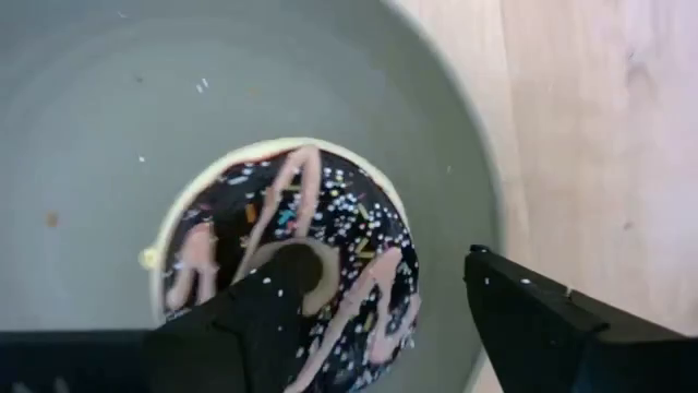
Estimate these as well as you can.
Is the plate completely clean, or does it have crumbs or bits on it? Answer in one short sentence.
It has a few small crumbs or bits scattered on it.
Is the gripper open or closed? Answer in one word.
Open
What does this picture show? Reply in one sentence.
A black gripper is over a dark-glazed donut with pink icing and sprinkles, which sits on a gray-green plate on a light wooden surface.
What's the lateral misalignment of the sprinkled dark brown donut at [295, 251] relative to the jaws? Tell me briefly.
Should be 2.6 centimeters to the left.
